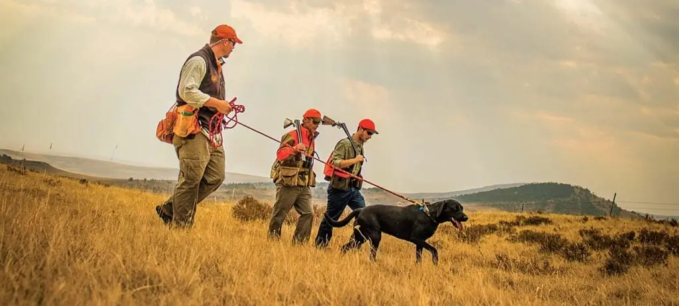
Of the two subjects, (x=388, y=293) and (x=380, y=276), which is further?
(x=380, y=276)

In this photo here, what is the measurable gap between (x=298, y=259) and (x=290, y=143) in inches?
83.2

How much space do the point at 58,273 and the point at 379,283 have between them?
218 cm

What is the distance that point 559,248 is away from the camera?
9602 millimetres

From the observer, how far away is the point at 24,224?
3.51m

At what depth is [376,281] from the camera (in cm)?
399

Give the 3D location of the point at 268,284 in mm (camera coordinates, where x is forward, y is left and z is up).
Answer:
(3236, 464, -862)

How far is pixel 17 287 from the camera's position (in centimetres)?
241

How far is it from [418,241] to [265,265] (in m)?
2.55

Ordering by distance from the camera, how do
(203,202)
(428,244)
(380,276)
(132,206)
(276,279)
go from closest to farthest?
(276,279) → (380,276) → (428,244) → (132,206) → (203,202)

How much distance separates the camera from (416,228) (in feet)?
20.0

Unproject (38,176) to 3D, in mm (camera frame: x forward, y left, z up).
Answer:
(14031, 8559, -661)

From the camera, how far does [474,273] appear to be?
5.81 metres

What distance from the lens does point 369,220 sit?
612 cm

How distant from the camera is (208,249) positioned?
13.8 ft

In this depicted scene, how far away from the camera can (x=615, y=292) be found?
19.8 feet

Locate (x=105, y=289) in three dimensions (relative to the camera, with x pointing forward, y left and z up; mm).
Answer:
(2713, 1286, -748)

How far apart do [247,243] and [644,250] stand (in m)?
7.68

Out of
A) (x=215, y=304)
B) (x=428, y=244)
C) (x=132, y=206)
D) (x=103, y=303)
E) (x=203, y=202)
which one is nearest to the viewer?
(x=103, y=303)

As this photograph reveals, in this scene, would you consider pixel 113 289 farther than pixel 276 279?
No

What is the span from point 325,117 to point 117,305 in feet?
16.6

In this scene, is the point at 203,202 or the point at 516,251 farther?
the point at 203,202

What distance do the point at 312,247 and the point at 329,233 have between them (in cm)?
99
